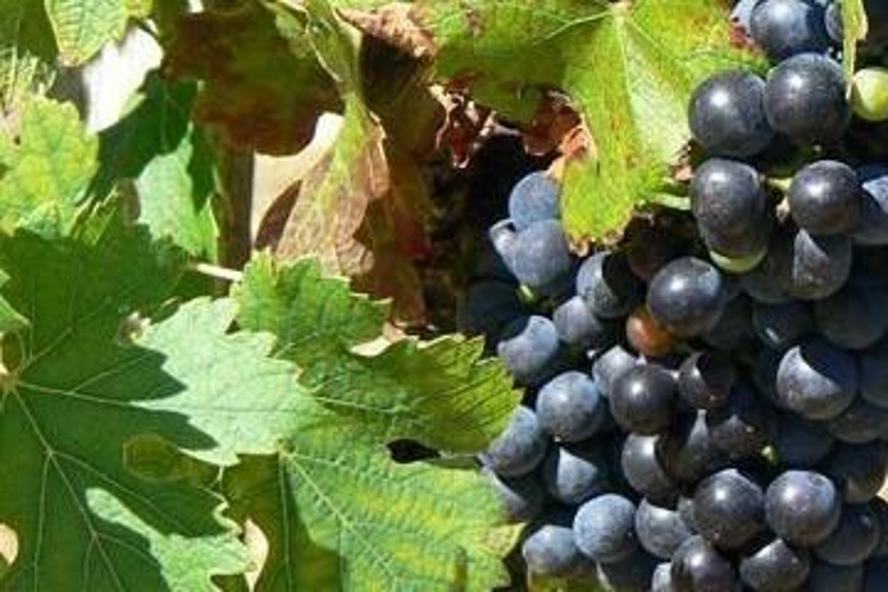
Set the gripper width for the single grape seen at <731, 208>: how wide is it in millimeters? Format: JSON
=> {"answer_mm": 13}
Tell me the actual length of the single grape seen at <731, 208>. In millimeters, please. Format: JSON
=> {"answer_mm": 19}
